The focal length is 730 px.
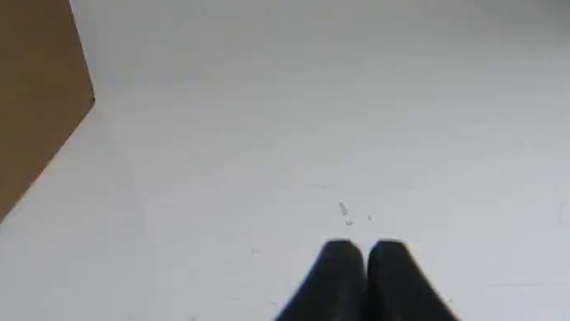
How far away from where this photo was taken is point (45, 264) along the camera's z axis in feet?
1.235

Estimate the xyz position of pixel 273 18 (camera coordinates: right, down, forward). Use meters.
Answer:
(-0.010, -0.120, 0.616)

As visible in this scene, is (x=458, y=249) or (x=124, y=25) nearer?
(x=458, y=249)

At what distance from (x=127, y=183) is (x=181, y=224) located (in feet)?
0.169

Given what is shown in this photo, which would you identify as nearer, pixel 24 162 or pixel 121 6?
pixel 24 162

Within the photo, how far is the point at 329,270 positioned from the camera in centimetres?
10.4

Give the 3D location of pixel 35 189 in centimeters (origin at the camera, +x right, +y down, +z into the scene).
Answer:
(-13.9, 1.6, 42.8)

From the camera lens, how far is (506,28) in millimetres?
593

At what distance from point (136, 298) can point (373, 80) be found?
0.249 meters

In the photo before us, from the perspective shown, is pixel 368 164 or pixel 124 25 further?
pixel 124 25

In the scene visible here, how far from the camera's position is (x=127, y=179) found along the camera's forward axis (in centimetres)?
43.4

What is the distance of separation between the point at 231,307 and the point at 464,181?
0.159 meters

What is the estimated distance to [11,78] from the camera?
0.391 meters

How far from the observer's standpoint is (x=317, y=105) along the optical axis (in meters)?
0.496

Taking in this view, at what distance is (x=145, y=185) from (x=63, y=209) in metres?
0.045

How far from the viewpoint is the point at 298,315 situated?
91mm

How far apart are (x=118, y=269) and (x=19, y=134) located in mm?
97

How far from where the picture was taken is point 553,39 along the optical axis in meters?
0.577

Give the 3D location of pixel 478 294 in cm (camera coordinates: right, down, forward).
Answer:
(9.3, 6.5, 34.7)

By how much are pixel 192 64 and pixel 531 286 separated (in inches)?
12.06

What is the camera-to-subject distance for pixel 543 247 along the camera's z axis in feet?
1.223
